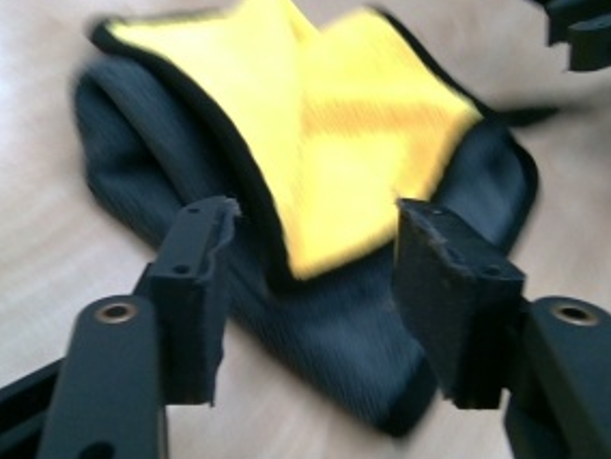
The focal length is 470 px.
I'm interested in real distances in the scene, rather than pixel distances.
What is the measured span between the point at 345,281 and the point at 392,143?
0.090m

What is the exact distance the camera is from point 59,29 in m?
0.217

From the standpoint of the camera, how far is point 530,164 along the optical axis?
26.8 centimetres

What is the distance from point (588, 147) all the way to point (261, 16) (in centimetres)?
23.0

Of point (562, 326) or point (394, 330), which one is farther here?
point (394, 330)

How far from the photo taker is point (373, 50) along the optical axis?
24.5 centimetres

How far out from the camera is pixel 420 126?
234 mm

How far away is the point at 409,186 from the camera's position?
0.215 meters

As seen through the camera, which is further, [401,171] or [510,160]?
[510,160]

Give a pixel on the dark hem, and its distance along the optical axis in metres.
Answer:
(313, 272), 0.157 metres

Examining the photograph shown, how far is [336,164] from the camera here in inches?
8.06

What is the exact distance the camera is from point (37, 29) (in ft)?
0.694

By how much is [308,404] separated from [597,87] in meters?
0.374

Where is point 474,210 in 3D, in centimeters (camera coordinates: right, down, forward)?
(7.8, -0.9, 22.5)

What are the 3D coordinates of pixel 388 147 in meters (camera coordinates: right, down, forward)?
(0.038, -0.039, 0.224)

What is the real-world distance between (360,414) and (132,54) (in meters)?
0.149

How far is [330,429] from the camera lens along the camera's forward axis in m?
0.143

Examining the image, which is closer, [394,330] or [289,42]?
[394,330]
